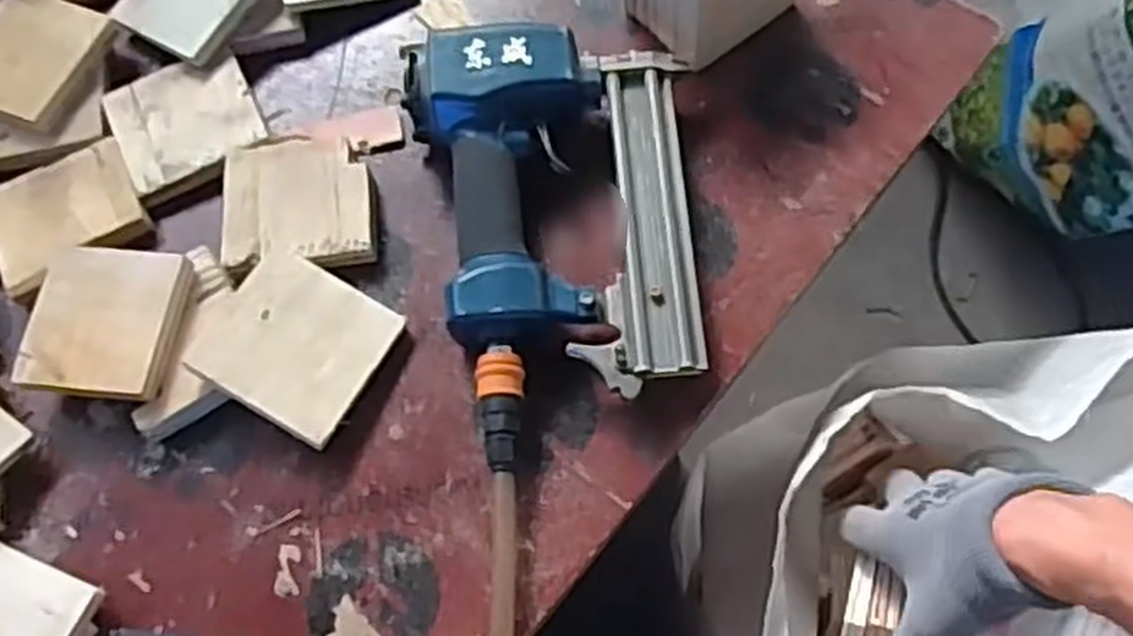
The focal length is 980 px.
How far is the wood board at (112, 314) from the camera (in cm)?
56.7
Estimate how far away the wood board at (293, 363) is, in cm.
55.7
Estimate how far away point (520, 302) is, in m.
0.540
